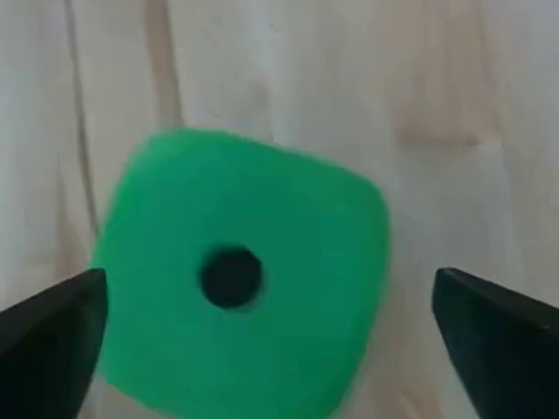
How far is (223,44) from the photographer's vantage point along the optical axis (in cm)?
21.0

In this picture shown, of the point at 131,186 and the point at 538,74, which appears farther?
the point at 538,74

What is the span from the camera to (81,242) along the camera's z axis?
0.20 metres

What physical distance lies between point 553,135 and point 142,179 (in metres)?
0.17

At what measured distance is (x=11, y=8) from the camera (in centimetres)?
20.7

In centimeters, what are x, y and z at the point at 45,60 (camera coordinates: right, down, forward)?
(-10.4, -6.7, 20.6)

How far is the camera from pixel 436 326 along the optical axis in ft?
0.68

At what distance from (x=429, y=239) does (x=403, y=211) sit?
16 millimetres

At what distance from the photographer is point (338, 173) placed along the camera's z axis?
0.13 m

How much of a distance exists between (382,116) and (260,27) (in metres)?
0.07

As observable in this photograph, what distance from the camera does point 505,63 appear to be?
215 mm

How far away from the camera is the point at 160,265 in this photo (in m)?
0.12

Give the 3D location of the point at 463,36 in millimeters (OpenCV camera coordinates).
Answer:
(78, -74, 215)

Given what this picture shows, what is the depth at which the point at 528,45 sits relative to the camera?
21.6 centimetres

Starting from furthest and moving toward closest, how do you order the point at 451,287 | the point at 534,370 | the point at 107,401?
the point at 107,401
the point at 451,287
the point at 534,370

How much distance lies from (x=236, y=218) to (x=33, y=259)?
121 millimetres

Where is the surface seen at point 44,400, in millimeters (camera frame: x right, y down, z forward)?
(-38, 31, 75)

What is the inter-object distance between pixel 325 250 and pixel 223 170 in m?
0.03

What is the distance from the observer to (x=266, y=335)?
0.409 ft

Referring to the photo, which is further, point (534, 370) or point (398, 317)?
point (398, 317)

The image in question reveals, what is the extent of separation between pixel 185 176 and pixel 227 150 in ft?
0.04

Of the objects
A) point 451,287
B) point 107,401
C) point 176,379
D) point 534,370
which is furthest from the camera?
point 107,401

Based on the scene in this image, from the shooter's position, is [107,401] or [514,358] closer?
[514,358]
